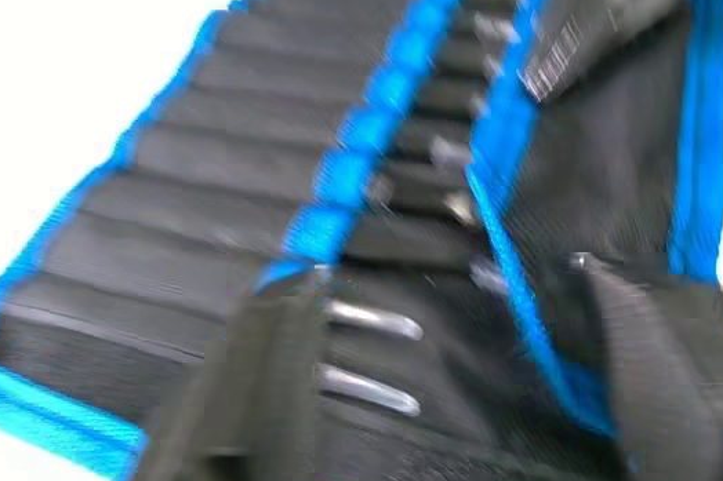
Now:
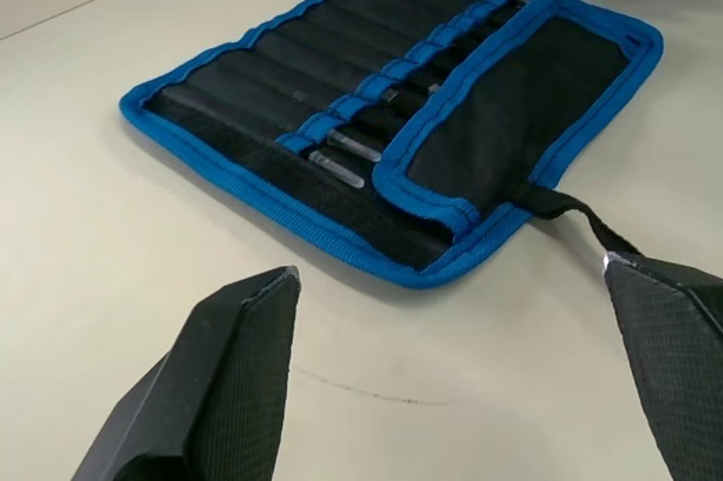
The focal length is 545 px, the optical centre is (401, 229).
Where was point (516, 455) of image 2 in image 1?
out of view
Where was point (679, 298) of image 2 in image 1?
on the gripper
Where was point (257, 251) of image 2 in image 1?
out of view
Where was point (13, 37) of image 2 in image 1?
out of view
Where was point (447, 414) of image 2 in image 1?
out of view
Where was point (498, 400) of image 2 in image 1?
out of view
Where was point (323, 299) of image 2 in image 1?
out of view
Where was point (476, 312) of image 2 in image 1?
out of view
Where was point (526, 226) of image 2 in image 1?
hidden
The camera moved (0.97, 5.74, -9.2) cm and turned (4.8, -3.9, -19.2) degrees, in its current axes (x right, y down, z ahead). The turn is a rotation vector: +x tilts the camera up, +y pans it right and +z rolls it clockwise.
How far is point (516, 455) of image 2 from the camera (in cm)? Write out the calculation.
Match in image 1: out of view, so can't triangulate
Estimated depth ≈ 14.3 cm
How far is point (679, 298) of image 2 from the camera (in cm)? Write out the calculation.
Match in image 1: it moves with the camera, so can't triangulate
Estimated depth ≈ 7.6 cm
